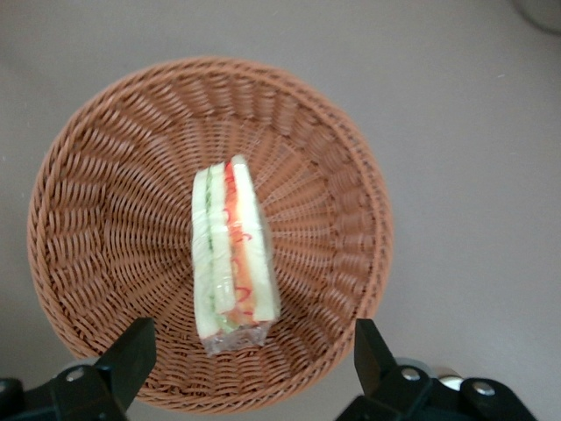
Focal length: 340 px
distance from camera to the basket at <351, 175> in mm? A rough figure will do.
Relative to the camera, the basket at <351, 175> sits at a depth of 290 millimetres.
depth from camera for point <508, 132>
Use mm. A rough figure will do.
Judging by eye, point <508, 132> is 349 millimetres from the camera.
Which one's further back, point <397, 40> or the sandwich at <232, 250>?
Depth comparison of point <397, 40> and the sandwich at <232, 250>: the farther is point <397, 40>.
